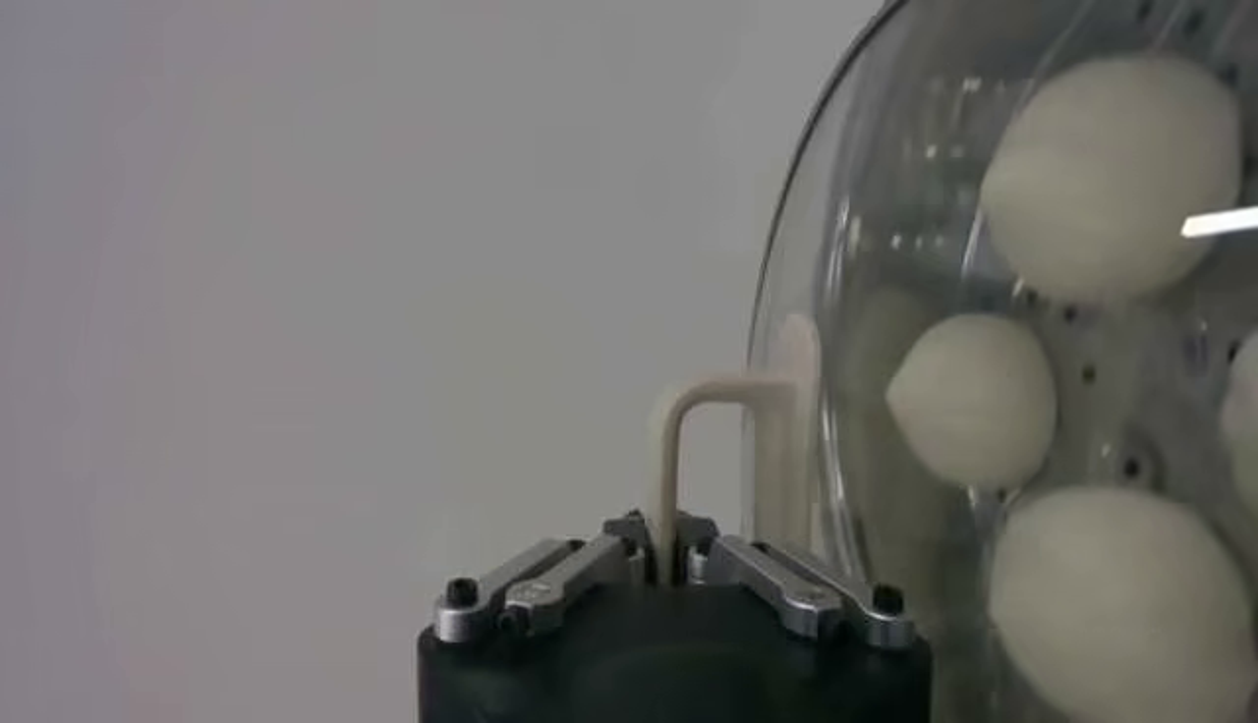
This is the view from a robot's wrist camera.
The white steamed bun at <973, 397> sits 25.1 cm from the camera.
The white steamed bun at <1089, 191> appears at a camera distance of 19.5 cm.
